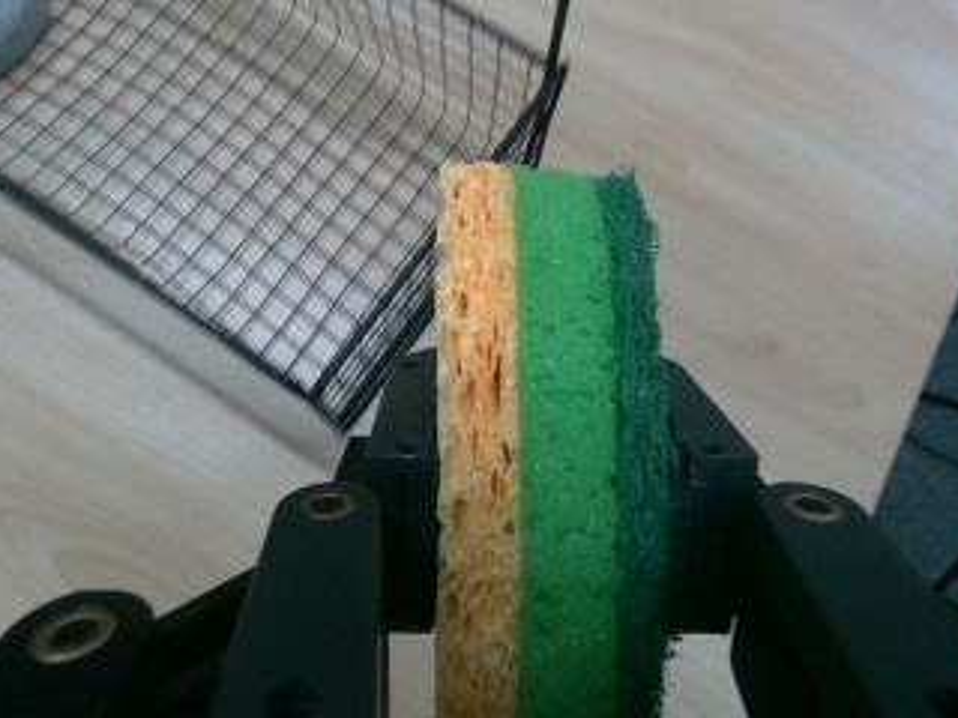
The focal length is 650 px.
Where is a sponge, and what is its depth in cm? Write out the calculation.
Pixel: (552, 617)
Edges: (441, 439), (666, 439)
Span in pixels = 666 - 441 = 225 px
True span ~ 2.5 cm
Depth = focal length * true span / span in pixels = 650 * 2.5 / 225 = 7.2 cm
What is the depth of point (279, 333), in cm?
26.8
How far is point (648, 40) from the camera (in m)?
0.323
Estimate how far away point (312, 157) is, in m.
0.291
